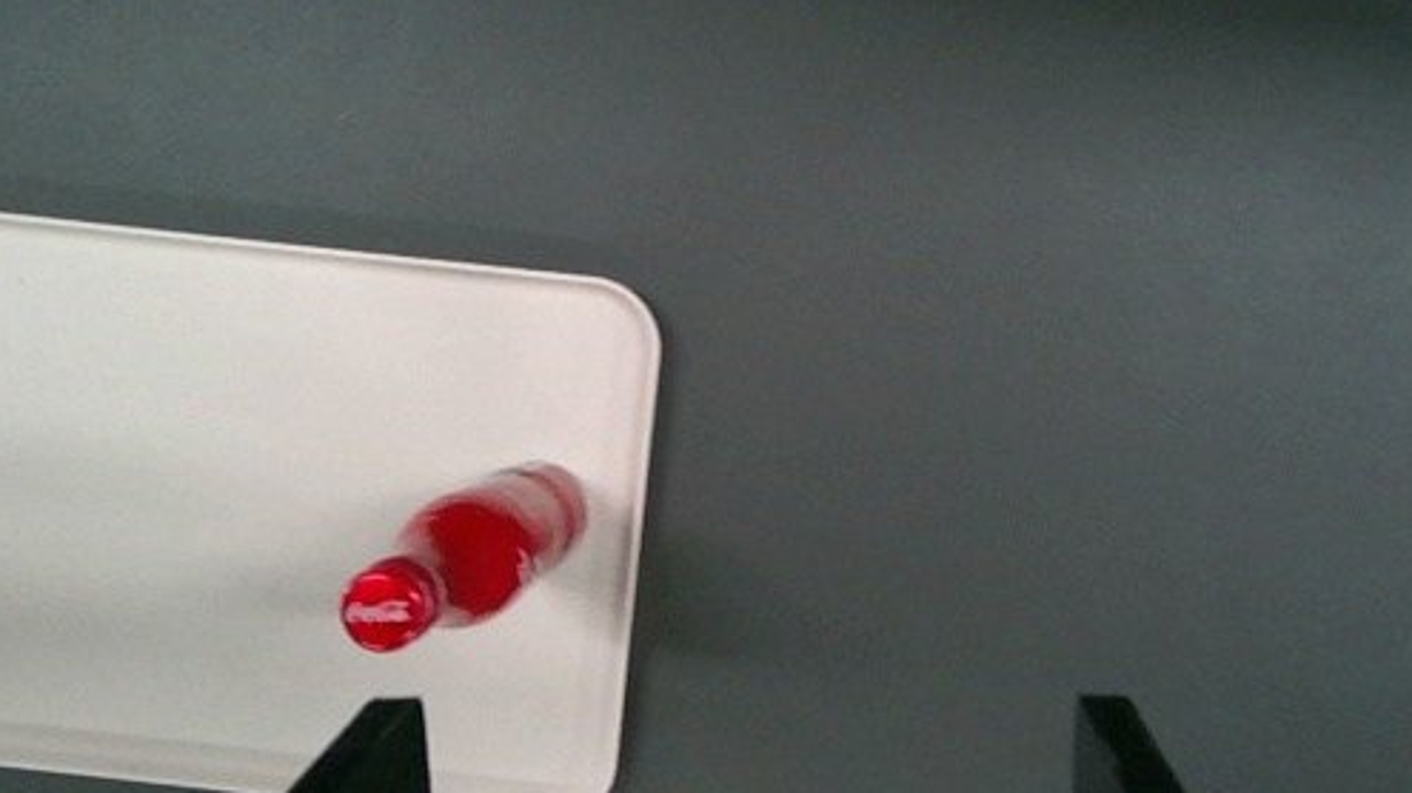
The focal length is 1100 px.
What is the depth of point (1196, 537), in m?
0.54
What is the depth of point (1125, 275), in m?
0.54
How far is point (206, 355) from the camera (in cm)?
53.8
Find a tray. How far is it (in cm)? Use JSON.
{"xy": [138, 480], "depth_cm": 53.7}
